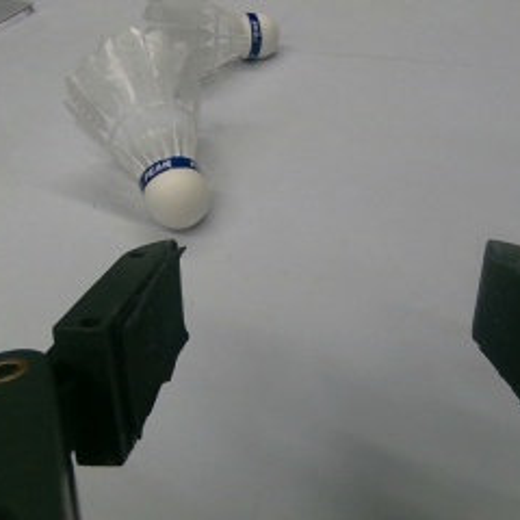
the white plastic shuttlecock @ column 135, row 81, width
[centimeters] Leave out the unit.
4.6
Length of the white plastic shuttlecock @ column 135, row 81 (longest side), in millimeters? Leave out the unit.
69
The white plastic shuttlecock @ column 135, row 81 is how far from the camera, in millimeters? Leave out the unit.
191
